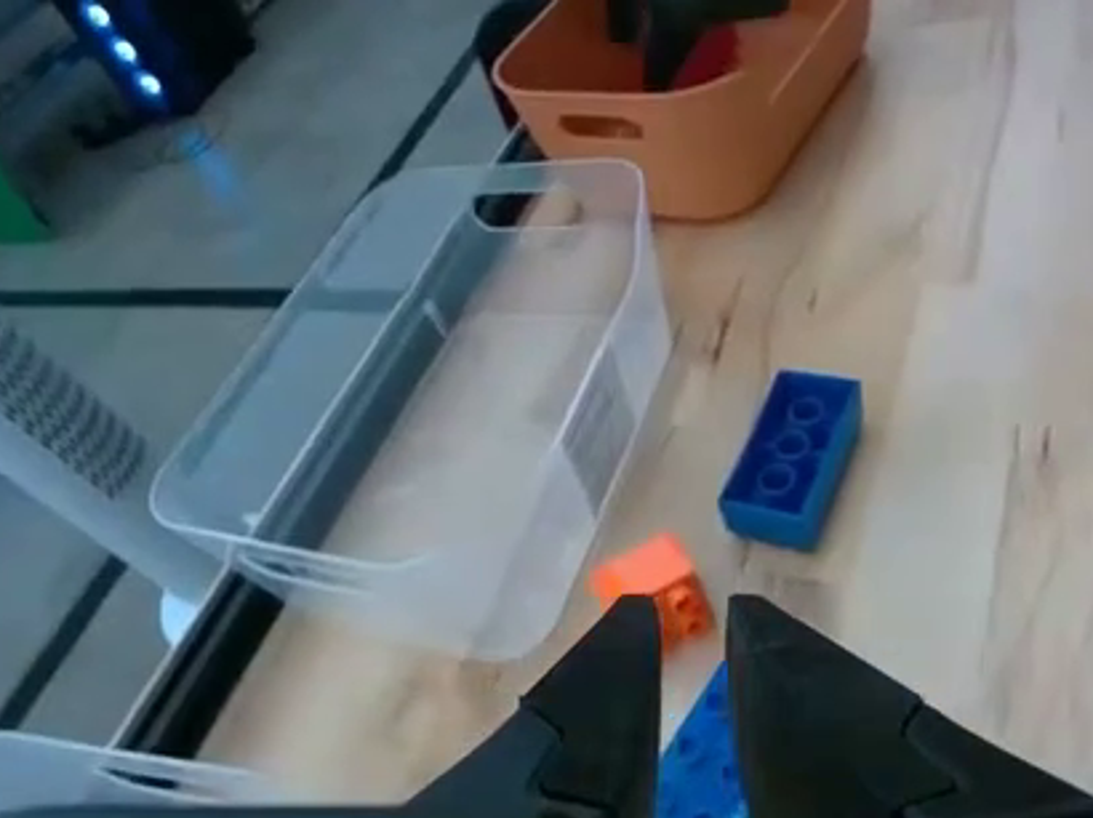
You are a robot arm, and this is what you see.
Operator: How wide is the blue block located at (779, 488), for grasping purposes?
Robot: About 34 mm across.
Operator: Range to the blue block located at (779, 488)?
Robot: I'd say 311 mm.
